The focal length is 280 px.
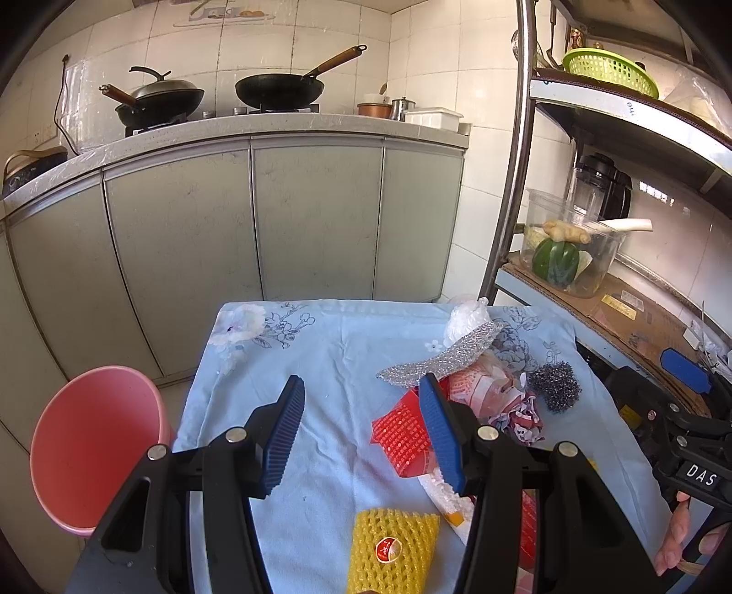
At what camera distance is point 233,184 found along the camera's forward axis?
0.598 meters

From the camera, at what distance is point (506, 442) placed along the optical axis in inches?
2.67

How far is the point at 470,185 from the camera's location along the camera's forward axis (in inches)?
37.40

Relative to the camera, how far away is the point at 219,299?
736mm

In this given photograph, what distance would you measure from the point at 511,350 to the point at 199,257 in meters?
0.730

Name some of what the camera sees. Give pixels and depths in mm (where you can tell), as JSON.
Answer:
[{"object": "pink bin", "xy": [92, 448]}, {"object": "red wrapper", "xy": [402, 432], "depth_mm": 176}, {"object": "light blue floral cloth", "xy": [320, 356], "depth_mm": 322}]

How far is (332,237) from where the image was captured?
0.832 metres

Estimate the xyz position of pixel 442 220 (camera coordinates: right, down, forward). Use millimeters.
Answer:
(303, -350, 1027)

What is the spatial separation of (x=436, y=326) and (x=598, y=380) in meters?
0.252

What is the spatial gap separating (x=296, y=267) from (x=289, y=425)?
2.519 feet

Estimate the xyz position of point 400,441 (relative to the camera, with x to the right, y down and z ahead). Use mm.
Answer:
(25, 87, 172)

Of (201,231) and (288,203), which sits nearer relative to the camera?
(201,231)

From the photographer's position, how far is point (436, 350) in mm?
346

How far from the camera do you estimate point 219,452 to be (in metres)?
0.064

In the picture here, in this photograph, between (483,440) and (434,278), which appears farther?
(434,278)

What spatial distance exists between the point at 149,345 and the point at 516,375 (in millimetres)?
911

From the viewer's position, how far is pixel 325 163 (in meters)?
0.693

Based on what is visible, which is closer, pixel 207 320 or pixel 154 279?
pixel 154 279
